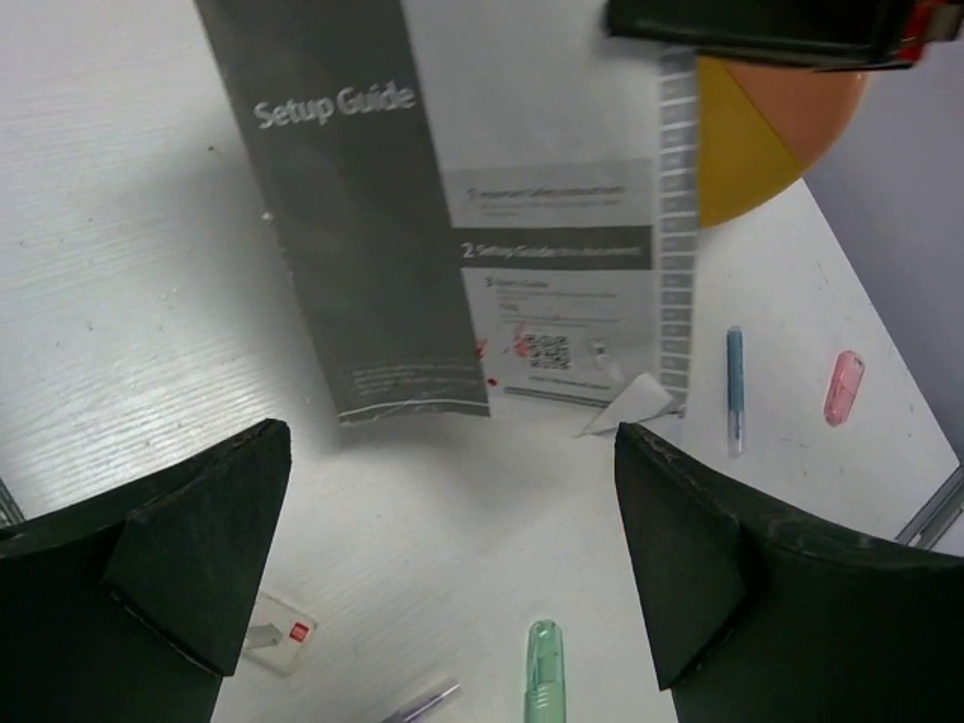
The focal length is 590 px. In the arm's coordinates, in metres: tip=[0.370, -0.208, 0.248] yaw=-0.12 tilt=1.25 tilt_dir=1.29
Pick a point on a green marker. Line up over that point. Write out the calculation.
Green marker: at (544, 663)
Going straight down, the gripper lands at: (295, 510)
Error right in the picture ~ 0.165 m
Error up in the picture ~ -0.092 m
Picture right, in the arm's axes = (cos(yaw), sin(yaw)) = (cos(-0.12), sin(-0.12)) = (0.993, -0.120)
Picture up, in the arm's axes = (-sin(yaw), cos(yaw)) = (0.120, 0.993)
Move = error right * picture right + error up * picture up = 0.165 * (0.993, -0.120) + (-0.092) * (0.120, 0.993) = (0.153, -0.111) m
Goal = tip + move = (0.370, -0.208) + (0.153, -0.111) = (0.523, -0.319) m
Distance to move = sqrt(0.153**2 + (-0.111)**2) = 0.189 m
Lined up to begin with (within 0.02 m)? 0.189 >= 0.02, so no
